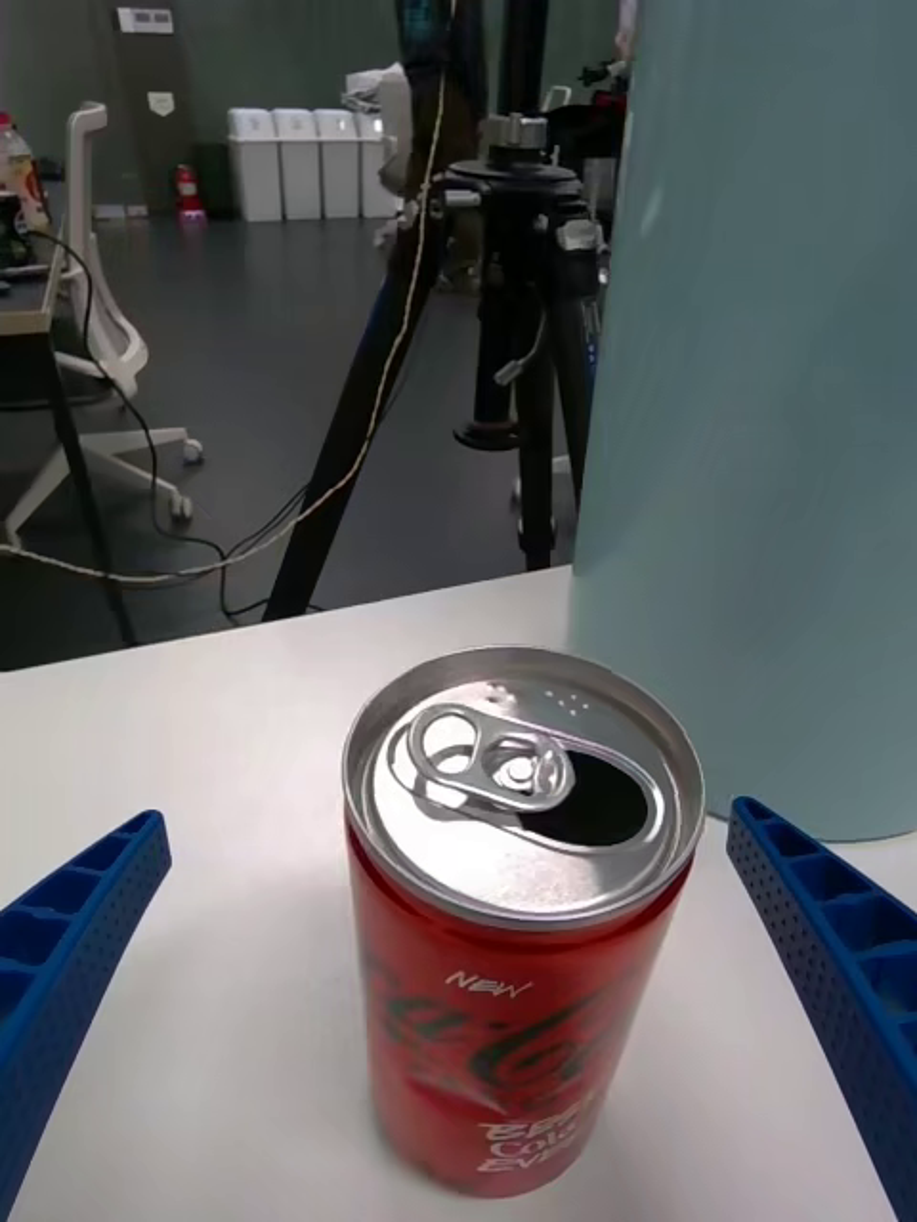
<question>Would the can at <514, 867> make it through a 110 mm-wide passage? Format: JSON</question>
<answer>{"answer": true}</answer>
